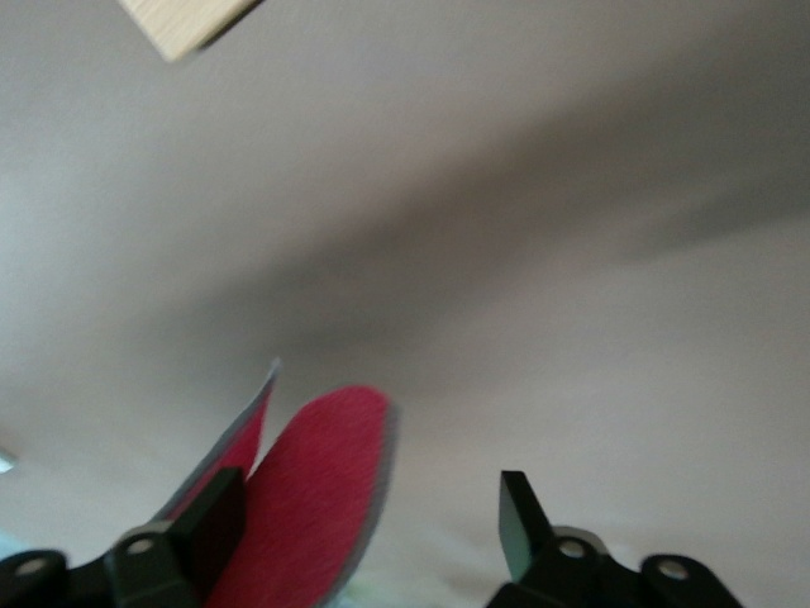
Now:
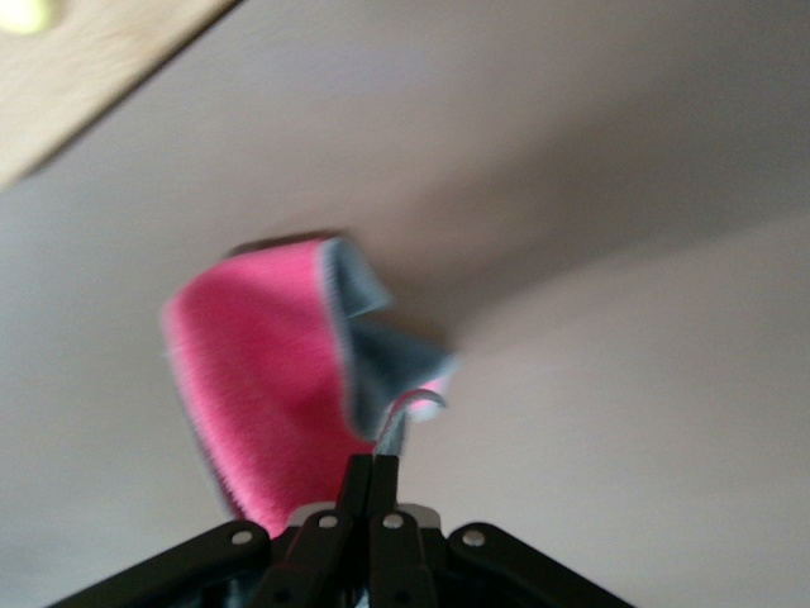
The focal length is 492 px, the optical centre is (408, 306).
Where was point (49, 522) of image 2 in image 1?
[156, 403]
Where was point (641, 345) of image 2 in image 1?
[768, 261]
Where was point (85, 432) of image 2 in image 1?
[201, 315]
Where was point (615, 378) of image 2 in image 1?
[733, 296]
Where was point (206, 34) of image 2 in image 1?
out of view
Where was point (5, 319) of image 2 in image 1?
[151, 194]
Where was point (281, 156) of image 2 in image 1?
[436, 30]
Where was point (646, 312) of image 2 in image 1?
[782, 223]
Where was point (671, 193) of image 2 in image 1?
out of view
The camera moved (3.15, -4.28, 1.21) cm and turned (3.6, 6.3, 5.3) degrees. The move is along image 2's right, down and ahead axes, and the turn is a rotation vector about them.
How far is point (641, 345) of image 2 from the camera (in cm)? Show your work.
Same point in image 1: (768, 261)
Lens distortion: small
Without the rotation = (768, 261) rotated by (-3.6, -6.3, -5.3) degrees = (685, 266)
Disparity in y = 266 - 345 = -79 px
Pixels from centre = 266 - 306 = -40 px
Depth = (focal length · move down - pixels from centre · move ahead) / disparity = (492 · (-4.28) - (-40) · 1.21) / (-79) = (-2105.76 - (-48.4)) / (-79) = -2057.36 / (-79) = 26.0 cm
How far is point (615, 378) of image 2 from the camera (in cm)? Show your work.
Same point in image 1: (733, 296)
Lens distortion: small
Without the rotation = (733, 296) rotated by (-3.6, -6.3, -5.3) degrees = (659, 301)
Disparity in y = 301 - 378 = -77 px
Pixels from centre = 301 - 306 = -5 px
Depth = (focal length · move down - pixels from centre · move ahead) / disparity = (492 · (-4.28) - (-5) · 1.21) / (-77) = (-2105.76 - (-6.05)) / (-77) = -2099.71 / (-77) = 27.3 cm
